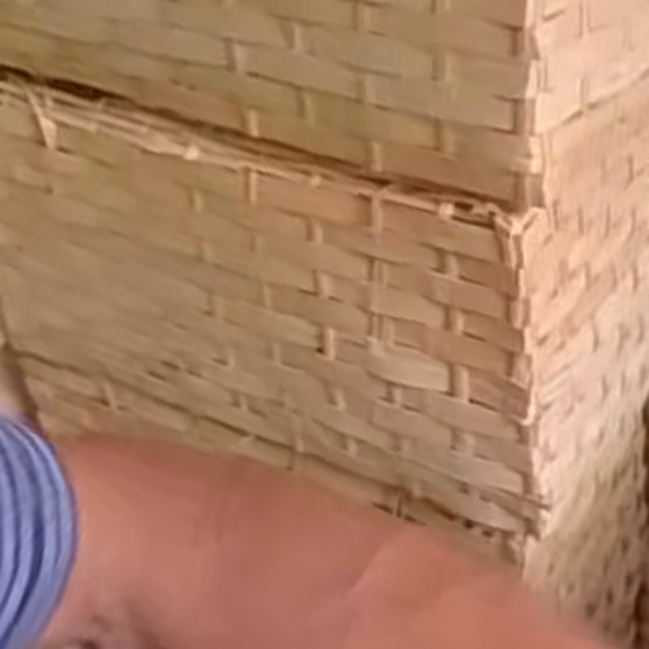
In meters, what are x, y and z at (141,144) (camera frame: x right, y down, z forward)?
(-0.105, -0.104, 0.715)

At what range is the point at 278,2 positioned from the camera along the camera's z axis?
590 millimetres

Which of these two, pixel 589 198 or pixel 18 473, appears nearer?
pixel 18 473

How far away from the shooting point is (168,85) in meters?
0.674

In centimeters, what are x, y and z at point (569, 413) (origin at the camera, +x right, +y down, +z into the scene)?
(13.4, 4.9, 65.9)

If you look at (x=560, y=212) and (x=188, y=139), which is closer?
(x=560, y=212)

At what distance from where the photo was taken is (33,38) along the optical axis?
0.709m

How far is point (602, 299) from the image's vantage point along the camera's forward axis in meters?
0.666

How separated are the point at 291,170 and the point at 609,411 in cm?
23.2

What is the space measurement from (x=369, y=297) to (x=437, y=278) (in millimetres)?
51

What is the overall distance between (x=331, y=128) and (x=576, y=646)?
349mm

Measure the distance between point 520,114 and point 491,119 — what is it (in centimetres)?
1.6

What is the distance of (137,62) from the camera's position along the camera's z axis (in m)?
0.676

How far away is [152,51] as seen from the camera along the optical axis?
26.08 inches

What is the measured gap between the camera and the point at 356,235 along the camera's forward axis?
63.9 cm

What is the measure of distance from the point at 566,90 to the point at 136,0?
241 mm

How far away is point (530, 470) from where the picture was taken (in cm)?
64.5

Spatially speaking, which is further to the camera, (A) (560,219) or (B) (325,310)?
(B) (325,310)

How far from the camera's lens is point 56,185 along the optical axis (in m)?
0.778

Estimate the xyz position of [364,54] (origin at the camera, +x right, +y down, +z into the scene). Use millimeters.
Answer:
(19, -126, 567)

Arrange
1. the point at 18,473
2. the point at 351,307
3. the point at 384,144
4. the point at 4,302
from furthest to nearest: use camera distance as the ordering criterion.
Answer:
1. the point at 4,302
2. the point at 351,307
3. the point at 384,144
4. the point at 18,473

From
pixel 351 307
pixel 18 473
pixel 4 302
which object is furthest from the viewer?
pixel 4 302

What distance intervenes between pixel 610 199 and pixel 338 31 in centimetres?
17.9
